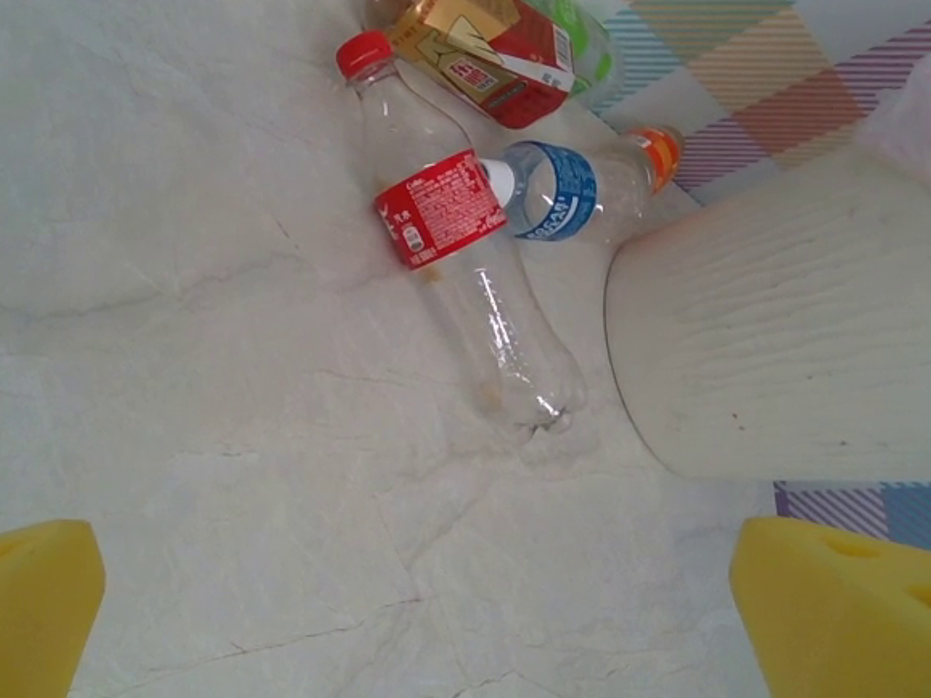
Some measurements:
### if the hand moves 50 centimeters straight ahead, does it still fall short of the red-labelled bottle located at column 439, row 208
No

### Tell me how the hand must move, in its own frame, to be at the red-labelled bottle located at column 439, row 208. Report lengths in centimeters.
It's 1.5 centimeters right, 2.2 centimeters down and 25.1 centimeters forward in the gripper's frame.

